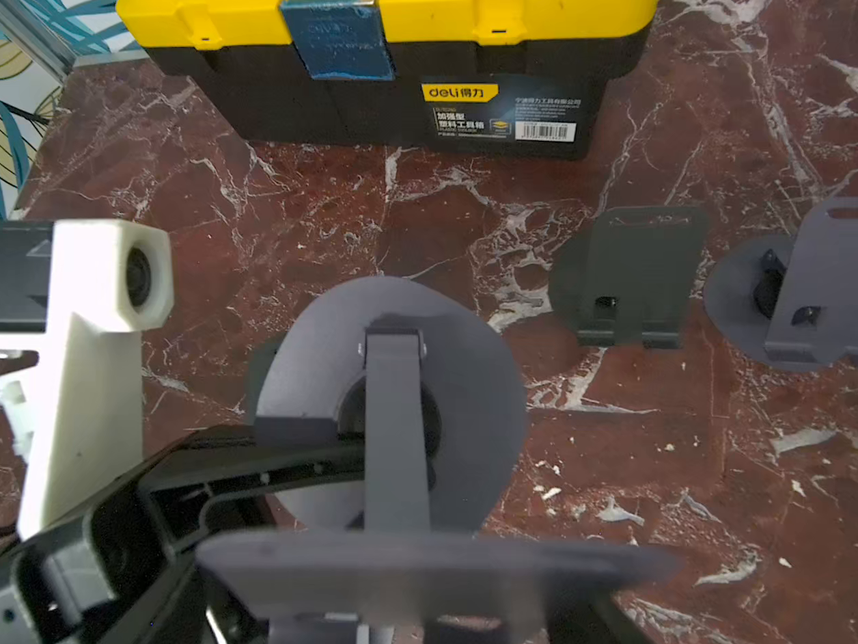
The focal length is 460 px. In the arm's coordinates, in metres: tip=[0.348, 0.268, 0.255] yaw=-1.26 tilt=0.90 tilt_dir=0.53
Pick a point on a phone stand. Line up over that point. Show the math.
Phone stand: at (391, 366)
Where the gripper would land: (467, 545)
Error right in the picture ≈ 0.001 m
Error up in the picture ≈ 0.048 m
Picture right, in the arm's axes = (cos(yaw), sin(yaw)) = (cos(-1.26), sin(-1.26)) = (0.306, -0.952)
Picture up, in the arm's axes = (-sin(yaw), cos(yaw)) = (0.952, 0.306)
Move = error right · picture right + error up · picture up = 0.001 · (0.306, -0.952) + 0.048 · (0.952, 0.306) = (0.046, 0.014) m
Target = tip + move = (0.348, 0.268) + (0.046, 0.014) = (0.394, 0.282) m
Length of the move = √(0.046² + 0.014²) = 0.048 m
Lined up already (within 0.02 m)? 0.048 ≥ 0.02, so no
